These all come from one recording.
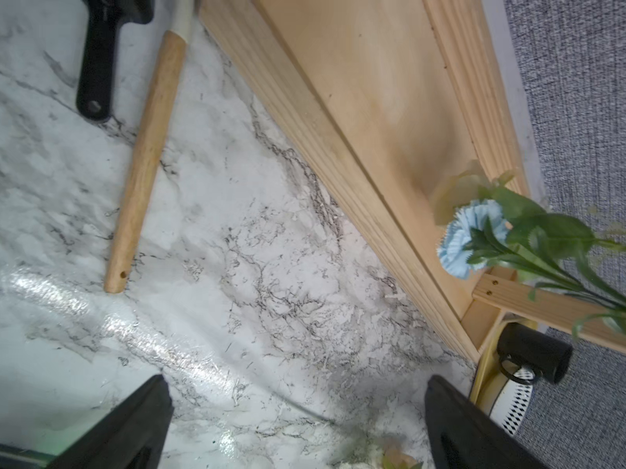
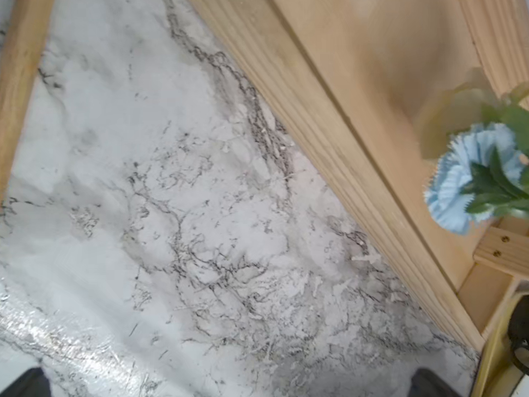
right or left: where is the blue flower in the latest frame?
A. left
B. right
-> B
